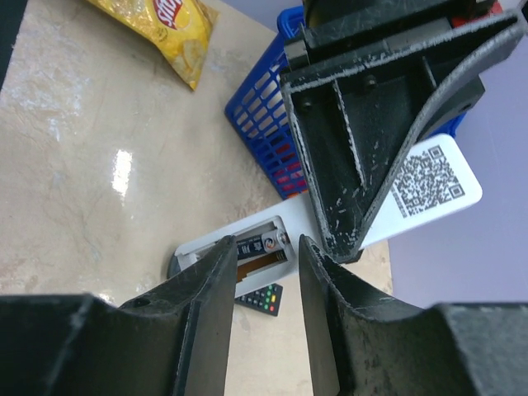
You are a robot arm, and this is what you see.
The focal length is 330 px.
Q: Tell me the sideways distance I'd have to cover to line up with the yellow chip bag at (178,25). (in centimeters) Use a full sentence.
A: For the fingers to line up with the yellow chip bag at (178,25), the hand should shift 13.4 centimeters left.
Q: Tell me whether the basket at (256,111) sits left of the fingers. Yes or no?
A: yes
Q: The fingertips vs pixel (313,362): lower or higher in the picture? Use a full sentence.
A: The fingertips are higher in the picture.
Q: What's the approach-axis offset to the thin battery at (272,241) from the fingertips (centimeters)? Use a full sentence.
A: For the fingertips to be even with the thin battery at (272,241), the arm must advance 0.6 centimeters.
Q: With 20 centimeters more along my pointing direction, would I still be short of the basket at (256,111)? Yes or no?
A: yes
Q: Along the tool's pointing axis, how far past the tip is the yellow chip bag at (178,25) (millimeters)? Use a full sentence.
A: The gripper's remaining advance to be level with the yellow chip bag at (178,25) is 421 millimeters.
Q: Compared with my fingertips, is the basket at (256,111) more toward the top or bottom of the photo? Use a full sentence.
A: The basket at (256,111) is nearer the top of the photo than the fingertips.
